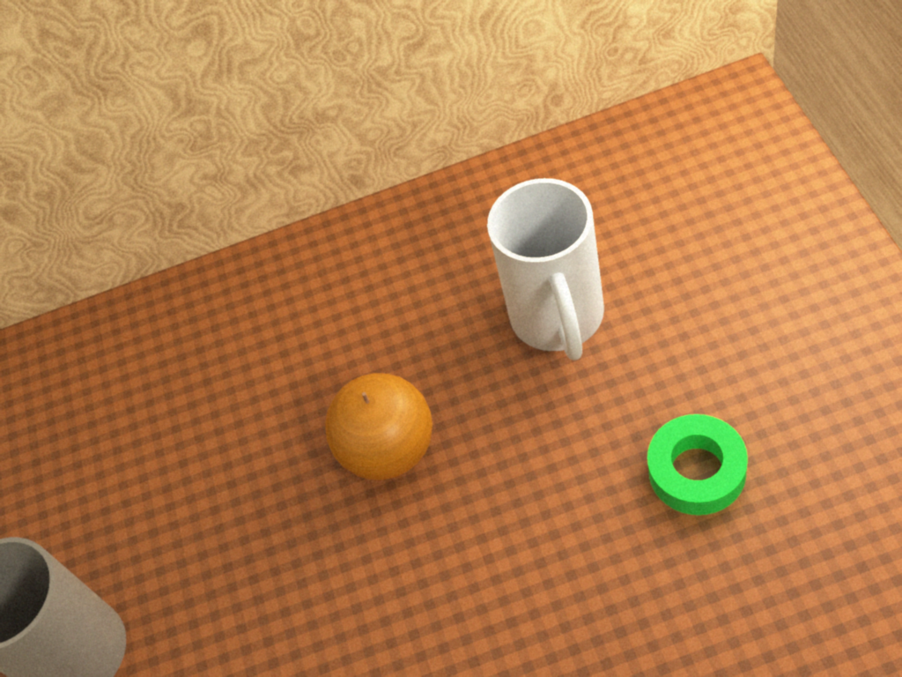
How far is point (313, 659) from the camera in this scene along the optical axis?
0.736 metres

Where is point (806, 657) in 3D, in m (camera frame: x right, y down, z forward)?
(0.203, 0.182, 0.685)

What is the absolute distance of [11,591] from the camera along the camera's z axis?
2.428ft

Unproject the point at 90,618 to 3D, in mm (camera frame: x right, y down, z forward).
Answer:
(-216, 167, 718)

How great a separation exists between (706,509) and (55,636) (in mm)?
392

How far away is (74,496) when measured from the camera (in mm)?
831

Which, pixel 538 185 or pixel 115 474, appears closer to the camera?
pixel 538 185

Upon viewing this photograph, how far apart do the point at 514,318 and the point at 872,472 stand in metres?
0.249

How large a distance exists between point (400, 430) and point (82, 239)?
300 millimetres

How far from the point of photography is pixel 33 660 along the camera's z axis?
68.8 cm

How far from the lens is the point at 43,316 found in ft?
3.034

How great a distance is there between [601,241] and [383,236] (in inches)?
6.48

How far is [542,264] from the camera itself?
0.743m

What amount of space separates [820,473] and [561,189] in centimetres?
24.1

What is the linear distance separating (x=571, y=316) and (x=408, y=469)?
0.473 feet

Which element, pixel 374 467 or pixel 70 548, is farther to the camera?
pixel 70 548

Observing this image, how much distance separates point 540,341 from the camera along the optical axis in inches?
32.28

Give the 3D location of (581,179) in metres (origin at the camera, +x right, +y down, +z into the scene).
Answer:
(0.099, -0.120, 0.905)

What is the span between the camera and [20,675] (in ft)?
2.300

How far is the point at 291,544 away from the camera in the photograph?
2.564 ft
